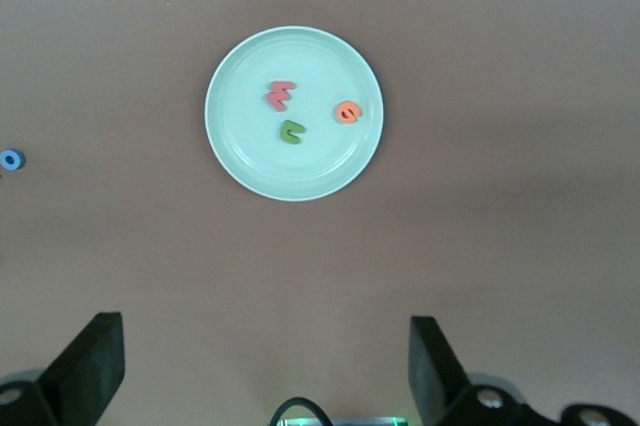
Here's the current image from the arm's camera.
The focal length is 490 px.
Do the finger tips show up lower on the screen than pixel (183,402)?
No.
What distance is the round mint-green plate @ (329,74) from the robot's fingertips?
0.414 metres.
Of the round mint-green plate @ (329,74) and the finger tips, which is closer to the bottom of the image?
The finger tips.
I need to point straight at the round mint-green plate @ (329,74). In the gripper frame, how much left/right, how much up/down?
Right by 0.044 metres / up by 0.098 metres.
